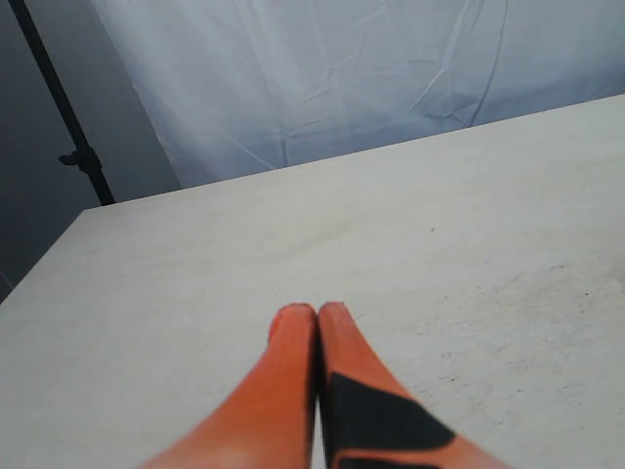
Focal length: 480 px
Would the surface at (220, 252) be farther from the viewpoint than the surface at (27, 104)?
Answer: no
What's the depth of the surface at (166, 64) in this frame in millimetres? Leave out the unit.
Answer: 677
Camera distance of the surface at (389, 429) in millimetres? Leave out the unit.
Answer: 67
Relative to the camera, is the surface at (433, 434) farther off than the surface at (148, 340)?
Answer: no
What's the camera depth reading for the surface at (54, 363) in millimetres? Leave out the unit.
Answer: 428
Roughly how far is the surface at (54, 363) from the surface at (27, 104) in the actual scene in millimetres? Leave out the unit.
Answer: 480
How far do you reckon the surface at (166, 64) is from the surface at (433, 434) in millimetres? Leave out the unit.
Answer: 691
